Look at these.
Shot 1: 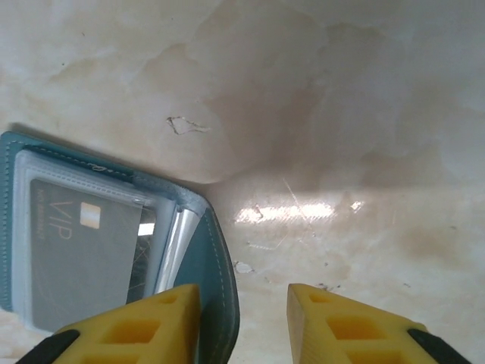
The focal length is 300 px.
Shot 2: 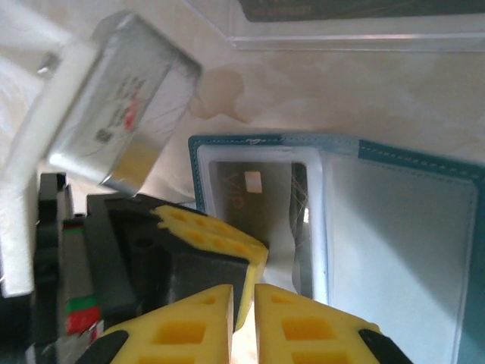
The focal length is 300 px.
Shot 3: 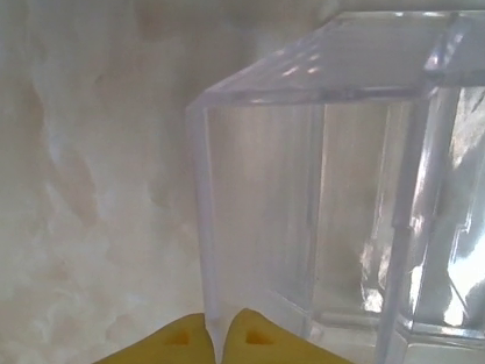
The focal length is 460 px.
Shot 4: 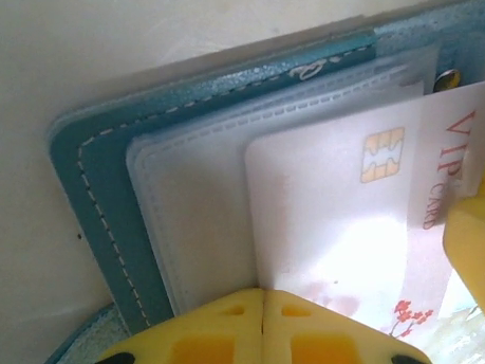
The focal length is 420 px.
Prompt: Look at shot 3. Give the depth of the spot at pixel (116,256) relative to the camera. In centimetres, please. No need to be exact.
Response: About 16 centimetres from the camera.

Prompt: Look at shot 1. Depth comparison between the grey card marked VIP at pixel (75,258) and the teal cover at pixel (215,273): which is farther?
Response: The grey card marked VIP is the farther one.

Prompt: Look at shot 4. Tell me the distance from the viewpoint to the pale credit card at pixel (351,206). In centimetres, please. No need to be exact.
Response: Maybe 8 centimetres.

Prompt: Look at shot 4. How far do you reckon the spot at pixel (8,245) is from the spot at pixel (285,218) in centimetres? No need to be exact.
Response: It's about 5 centimetres.

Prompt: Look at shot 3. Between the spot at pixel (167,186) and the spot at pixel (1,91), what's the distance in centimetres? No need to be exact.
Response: About 6 centimetres apart.

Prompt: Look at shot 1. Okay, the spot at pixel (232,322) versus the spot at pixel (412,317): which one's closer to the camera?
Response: the spot at pixel (232,322)

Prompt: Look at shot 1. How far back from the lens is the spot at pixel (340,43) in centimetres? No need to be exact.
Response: It's 11 centimetres away.

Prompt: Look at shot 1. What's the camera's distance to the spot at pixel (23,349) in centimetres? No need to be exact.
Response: I'd estimate 18 centimetres.

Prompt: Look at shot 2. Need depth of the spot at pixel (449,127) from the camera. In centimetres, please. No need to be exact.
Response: 11 centimetres from the camera.

